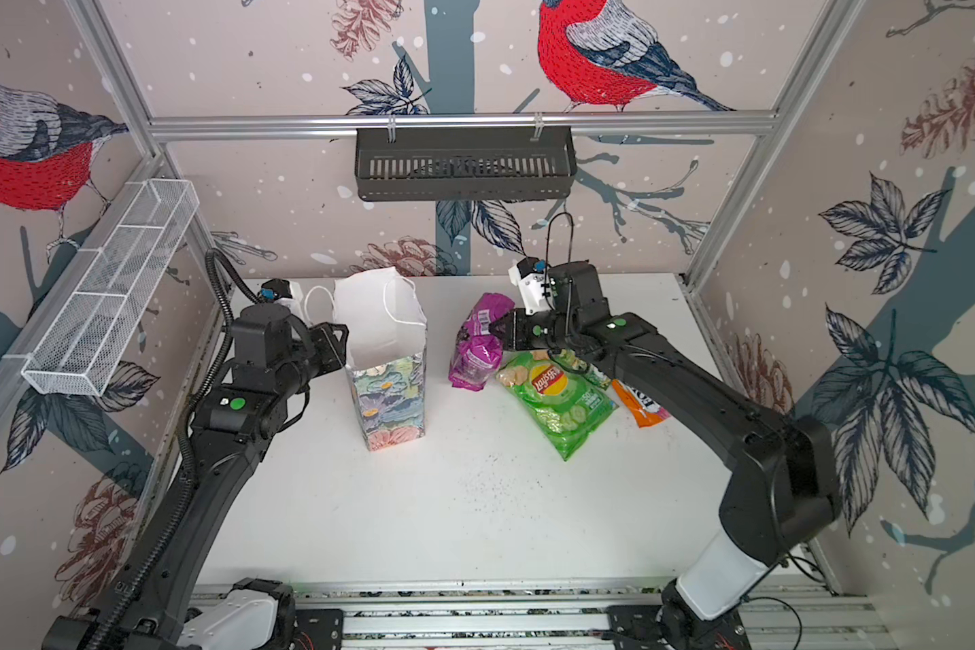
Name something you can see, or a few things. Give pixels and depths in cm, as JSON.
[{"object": "white mesh wire basket", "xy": [78, 351], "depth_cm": 71.5}, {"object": "black wire basket", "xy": [419, 163], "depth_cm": 108.0}, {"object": "horizontal aluminium frame bar", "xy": [159, 120], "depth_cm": 94.6}]
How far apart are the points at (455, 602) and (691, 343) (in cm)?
75.6
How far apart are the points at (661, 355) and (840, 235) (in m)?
0.48
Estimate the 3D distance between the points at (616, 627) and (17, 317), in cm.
97.4
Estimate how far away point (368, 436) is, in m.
0.92
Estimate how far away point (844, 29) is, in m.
0.80
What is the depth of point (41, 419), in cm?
72.1
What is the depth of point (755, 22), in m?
0.83
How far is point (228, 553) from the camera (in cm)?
91.1
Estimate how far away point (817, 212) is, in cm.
84.0
